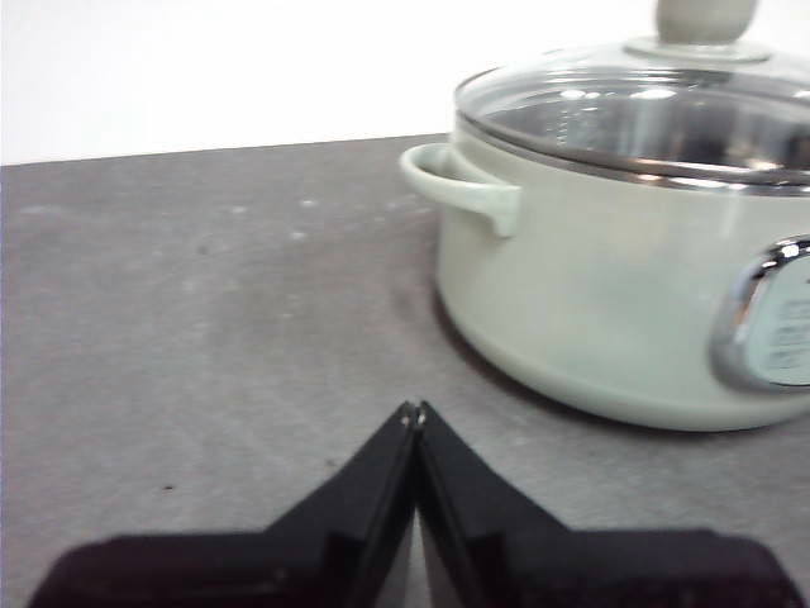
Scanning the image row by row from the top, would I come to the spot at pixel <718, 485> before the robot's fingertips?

No.

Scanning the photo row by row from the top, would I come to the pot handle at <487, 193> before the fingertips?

Yes.

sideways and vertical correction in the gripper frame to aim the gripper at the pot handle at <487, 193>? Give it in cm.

Move 3.2 cm to the right and 2.9 cm up.

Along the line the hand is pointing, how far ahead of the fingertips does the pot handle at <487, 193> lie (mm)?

Still 138 mm.

